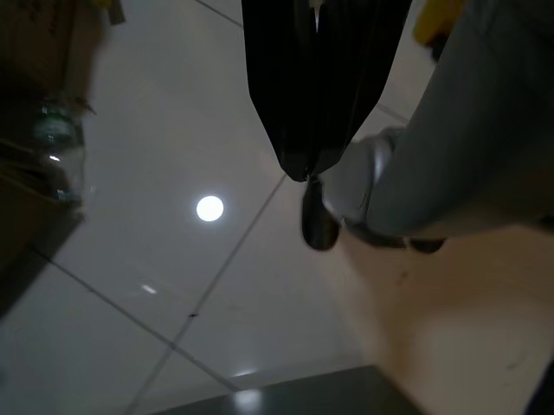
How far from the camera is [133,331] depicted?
0.60 metres

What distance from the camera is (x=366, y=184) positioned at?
0.27 metres

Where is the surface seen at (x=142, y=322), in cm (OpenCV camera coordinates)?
(-23.9, 21.3, 62.2)

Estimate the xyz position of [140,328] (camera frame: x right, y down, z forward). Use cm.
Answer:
(-23.5, 21.6, 60.4)

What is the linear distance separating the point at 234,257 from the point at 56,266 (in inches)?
12.46

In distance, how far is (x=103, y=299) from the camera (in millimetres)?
609

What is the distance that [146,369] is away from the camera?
601 mm

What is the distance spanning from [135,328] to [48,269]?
189mm

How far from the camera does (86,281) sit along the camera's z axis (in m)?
0.63

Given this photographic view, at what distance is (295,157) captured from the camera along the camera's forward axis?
0.289ft

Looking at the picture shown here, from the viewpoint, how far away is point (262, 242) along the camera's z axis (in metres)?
0.61

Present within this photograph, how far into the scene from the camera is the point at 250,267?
608 mm
